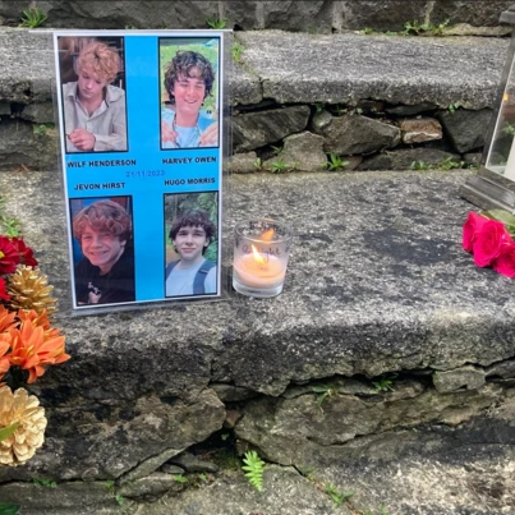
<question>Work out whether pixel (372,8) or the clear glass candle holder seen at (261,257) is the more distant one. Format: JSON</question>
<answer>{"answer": "pixel (372,8)"}</answer>
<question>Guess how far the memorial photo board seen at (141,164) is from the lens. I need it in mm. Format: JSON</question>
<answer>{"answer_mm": 965}</answer>
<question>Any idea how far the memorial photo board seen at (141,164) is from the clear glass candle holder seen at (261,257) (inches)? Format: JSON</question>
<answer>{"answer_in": 7.3}</answer>
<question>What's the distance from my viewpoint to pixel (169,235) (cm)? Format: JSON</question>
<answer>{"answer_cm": 99.5}</answer>
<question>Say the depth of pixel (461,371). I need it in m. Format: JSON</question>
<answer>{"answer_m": 1.072}</answer>
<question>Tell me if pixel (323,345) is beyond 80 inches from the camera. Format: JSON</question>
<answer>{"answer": false}</answer>
